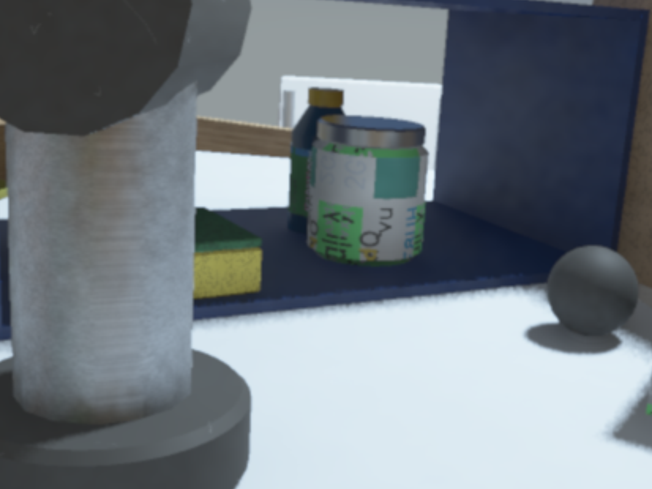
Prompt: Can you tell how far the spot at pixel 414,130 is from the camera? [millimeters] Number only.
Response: 652

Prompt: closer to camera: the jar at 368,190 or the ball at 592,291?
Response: ball

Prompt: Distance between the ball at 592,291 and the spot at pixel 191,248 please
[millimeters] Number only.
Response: 280

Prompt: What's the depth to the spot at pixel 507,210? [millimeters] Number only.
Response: 811

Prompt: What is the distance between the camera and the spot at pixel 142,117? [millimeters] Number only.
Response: 317

